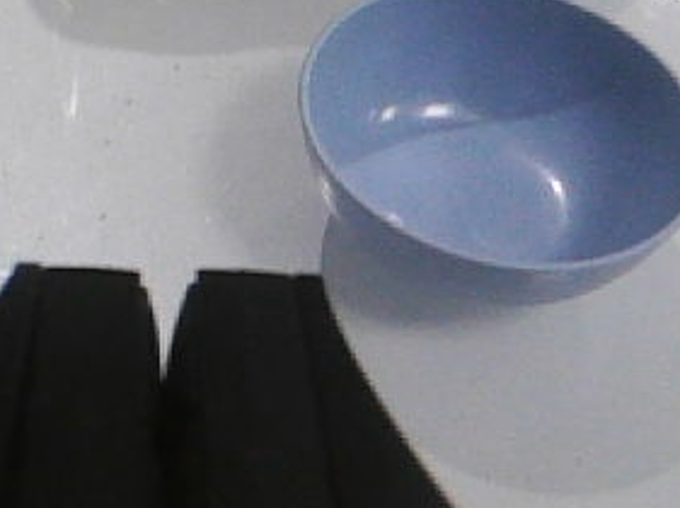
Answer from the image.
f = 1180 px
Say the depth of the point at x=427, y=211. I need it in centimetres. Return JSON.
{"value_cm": 45.0}
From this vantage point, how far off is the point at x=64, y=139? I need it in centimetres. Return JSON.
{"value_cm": 45.1}
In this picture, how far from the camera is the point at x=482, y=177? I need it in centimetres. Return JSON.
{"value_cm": 46.0}
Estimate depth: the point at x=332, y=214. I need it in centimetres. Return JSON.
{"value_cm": 44.8}
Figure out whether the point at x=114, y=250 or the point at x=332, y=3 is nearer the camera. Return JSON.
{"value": "point at x=114, y=250"}
